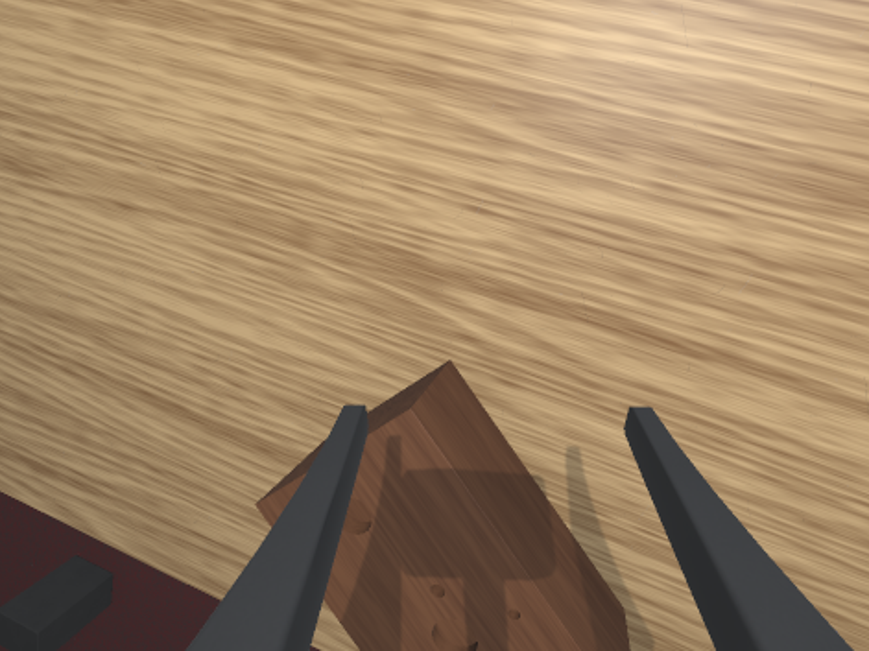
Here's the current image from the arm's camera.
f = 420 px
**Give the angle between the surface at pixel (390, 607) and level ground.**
0°

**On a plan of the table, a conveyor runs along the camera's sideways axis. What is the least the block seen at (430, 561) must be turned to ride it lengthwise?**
53°

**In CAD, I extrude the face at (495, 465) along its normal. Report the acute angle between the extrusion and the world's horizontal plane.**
0°

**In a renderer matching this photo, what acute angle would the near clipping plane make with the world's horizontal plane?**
23°

